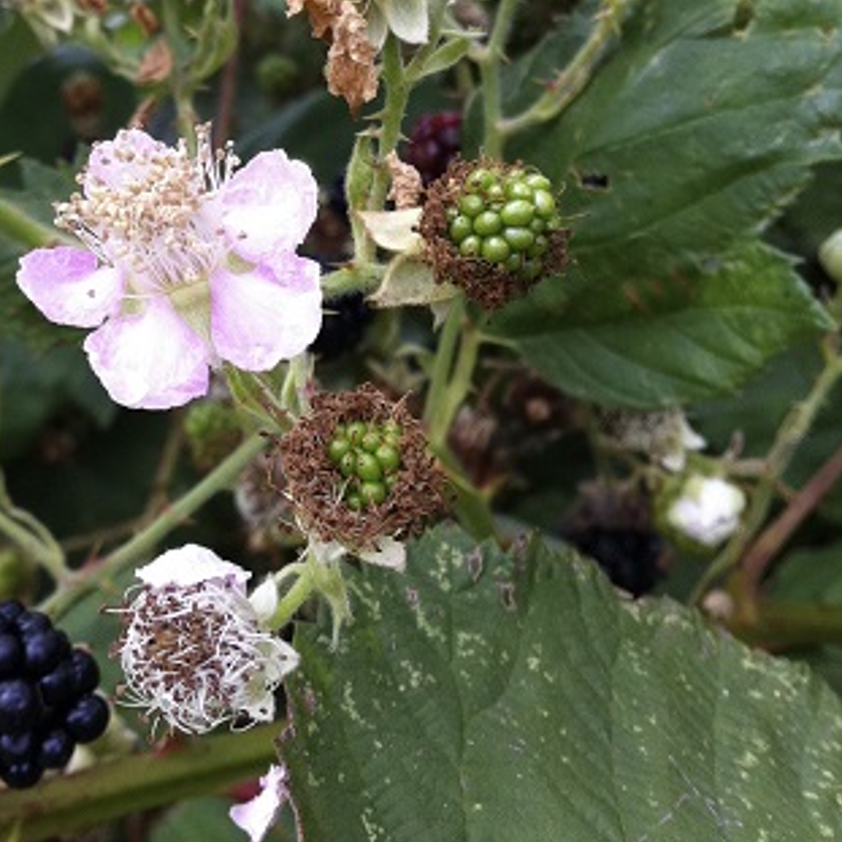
1. More than 20 centimetres between the camera and pixel (x=263, y=215)?
Yes.
2. Tell me which of pixel (x=667, y=177) and the pink blackberry flower is more distant from the lens.
Pixel (x=667, y=177).
3. For this image, determine the depth of the ripe black blackberry at pixel (x=12, y=697). (in centimeters) No need to be exact. Don't use digits.
Twenty-six centimetres.
4. How far away does the unripe green blackberry at pixel (x=494, y=228) sit from the point where this was shot (centimeters)? No need to be exact. Don't use digits.
Twenty-four centimetres.
5. Estimate the distance from the camera to pixel (x=442, y=634). (in centimeters) No need to be exact. Don't use digits.
Twenty-six centimetres.
6. What's the straight distance from the ripe black blackberry at pixel (x=12, y=697) over to the pink blackberry flower at pixel (x=180, y=266) (centimeters)? No need to be exact. Don't use digits.
Five centimetres.
